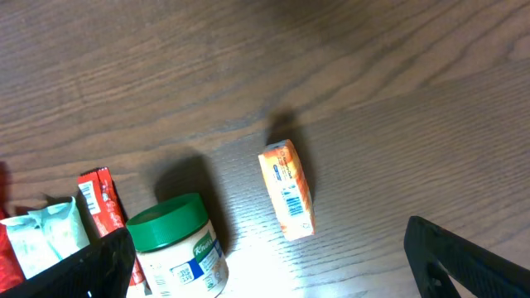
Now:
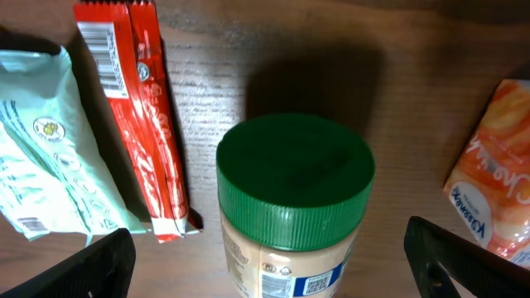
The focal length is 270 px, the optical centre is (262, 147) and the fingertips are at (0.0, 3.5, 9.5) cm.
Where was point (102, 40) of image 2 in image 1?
[87, 188]
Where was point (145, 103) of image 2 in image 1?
[107, 211]
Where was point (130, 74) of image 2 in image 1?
[99, 199]
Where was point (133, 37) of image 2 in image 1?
[100, 184]
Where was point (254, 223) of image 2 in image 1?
[144, 239]
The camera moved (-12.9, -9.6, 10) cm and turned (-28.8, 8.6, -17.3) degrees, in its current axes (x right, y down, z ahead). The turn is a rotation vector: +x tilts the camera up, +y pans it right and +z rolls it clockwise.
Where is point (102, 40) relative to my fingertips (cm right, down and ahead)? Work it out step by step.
Match in image 1: (87, 188)
Lens distortion: small
Corrected for the turn = (87, 188) rotated by (28.8, -8.6, 17.3) degrees = (15, -32)
Shift in x = 15 − 102 = -87 px
Pixels from centre = 15 − 262 = -247 px
Depth = (focal length × move right − pixels from centre × move ahead) / shift = (270 × (-12.9) − (-247) × 10) / (-87) = (-3483 − (-2470)) / (-87) = -1013 / (-87) = 11.6 cm
Right of the camera ≈ -7.0 cm
Down from the camera ≈ -4.7 cm
Offset = (right, down, depth) − fingertips = (-7.0, -4.7, 11.6) − (0.0, 3.5, 9.5) = (-7.0, -8.2, 2.1) cm
Would the fingertips close on that exact spot? no
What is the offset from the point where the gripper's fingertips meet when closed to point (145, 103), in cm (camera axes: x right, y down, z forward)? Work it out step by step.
Match in image 1: (107, 211)
Lens distortion: small
Corrected for the turn = (107, 211) rotated by (28.8, -8.6, 17.3) degrees = (44, 8)
Shift in x = 44 − 145 = -101 px
Pixels from centre = 44 − 262 = -218 px
Depth = (focal length × move right − pixels from centre × move ahead) / shift = (270 × (-12.9) − (-218) × 10) / (-101) = (-3483 − (-2180)) / (-101) = -1303 / (-101) = 12.9 cm
Right of the camera = (x − centre x) × depth / focal length = (145 − 262) × 12.9 / 270 = -5.6 cm
Down from the camera = (y − centre y) × depth / focal length = (103 − 147) × 12.9 / 270 = -2.1 cm
Offset = (right, down, depth) − fingertips = (-5.6, -2.1, 12.9) − (0.0, 3.5, 9.5) = (-5.6, -5.6, 3.4) cm
Would the fingertips close on that exact spot? no
